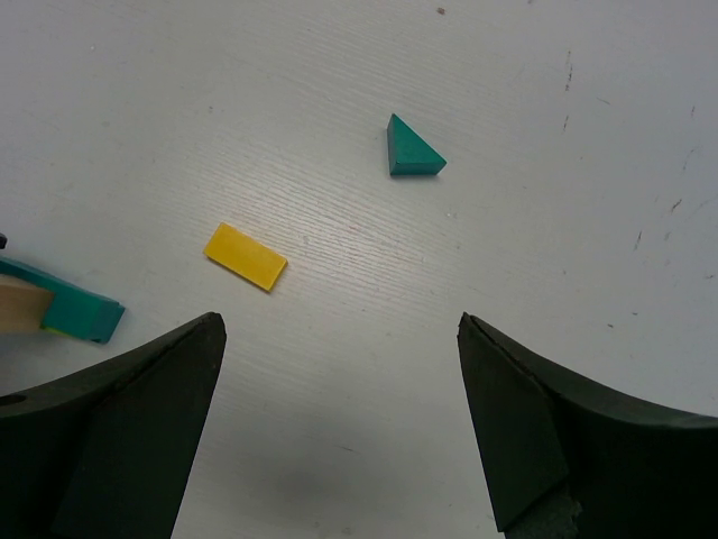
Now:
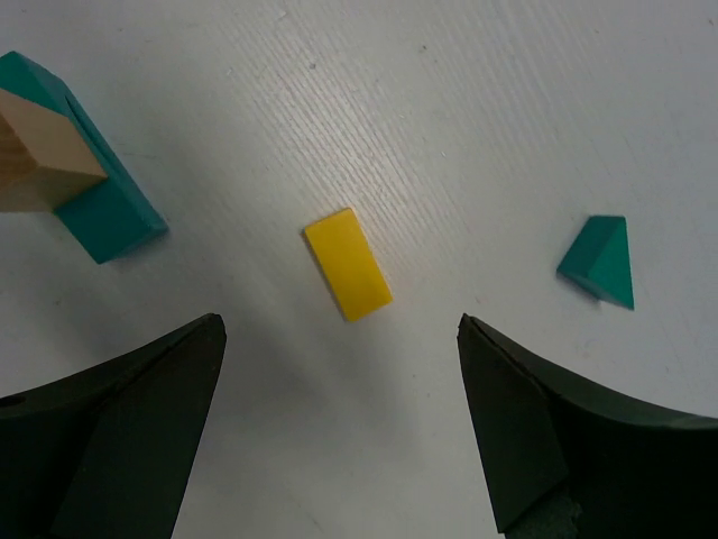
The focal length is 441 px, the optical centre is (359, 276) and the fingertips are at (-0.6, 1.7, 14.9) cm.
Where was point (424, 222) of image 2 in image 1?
[280, 203]
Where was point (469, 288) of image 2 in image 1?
[340, 224]
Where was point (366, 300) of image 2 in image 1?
[271, 272]
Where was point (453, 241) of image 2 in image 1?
[308, 202]
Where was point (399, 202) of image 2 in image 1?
[256, 201]
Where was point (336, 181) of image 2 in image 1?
[208, 215]
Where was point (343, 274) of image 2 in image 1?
[246, 264]
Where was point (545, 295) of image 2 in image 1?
[397, 195]
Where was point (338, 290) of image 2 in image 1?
[247, 276]
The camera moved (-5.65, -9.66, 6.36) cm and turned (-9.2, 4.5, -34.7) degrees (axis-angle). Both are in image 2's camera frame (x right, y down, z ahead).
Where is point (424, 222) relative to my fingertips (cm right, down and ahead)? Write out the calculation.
In image 1: (280, 203)
Lens distortion: small
Corrected for the turn = (280, 203) rotated by (9.2, -4.5, 34.7) degrees = (322, 85)
Shift in y = 85 - 222 = -137 px
Pixels from centre = 85 - 276 = -191 px
Depth = (focal length * move down - pixels from centre * move ahead) / shift = (441 * (-9.66) - (-191) * 6.36) / (-137) = (-4260.06 - (-1214.76)) / (-137) = -3045.3 / (-137) = 22.2 cm
Right of the camera = (x - centre x) * depth / focal length = (424 - 359) * 22.2 / 441 = 3.3 cm
Down from the camera = (y - centre y) * depth / focal length = (222 - 276) * 22.2 / 441 = -2.7 cm
Offset = (right, down, depth) - fingertips = (3.3, -2.7, 22.2) - (-0.6, 1.7, 14.9) = (3.9, -4.4, 7.3) cm
Between the fingers? no
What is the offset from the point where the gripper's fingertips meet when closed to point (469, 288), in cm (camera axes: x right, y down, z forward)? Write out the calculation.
In image 1: (340, 224)
Lens distortion: small
Corrected for the turn = (340, 224) rotated by (9.2, -4.5, 34.7) degrees = (362, 142)
Shift in y = 142 - 288 = -146 px
Pixels from centre = 142 - 276 = -134 px
Depth = (focal length * move down - pixels from centre * move ahead) / shift = (441 * (-9.66) - (-134) * 6.36) / (-146) = (-4260.06 - (-852.24)) / (-146) = -3407.82 / (-146) = 23.3 cm
Right of the camera = (x - centre x) * depth / focal length = (469 - 359) * 23.3 / 441 = 5.8 cm
Down from the camera = (y - centre y) * depth / focal length = (288 - 276) * 23.3 / 441 = 0.6 cm
Offset = (right, down, depth) - fingertips = (5.8, 0.6, 23.3) - (-0.6, 1.7, 14.9) = (6.4, -1.1, 8.4) cm
Between the fingers? no
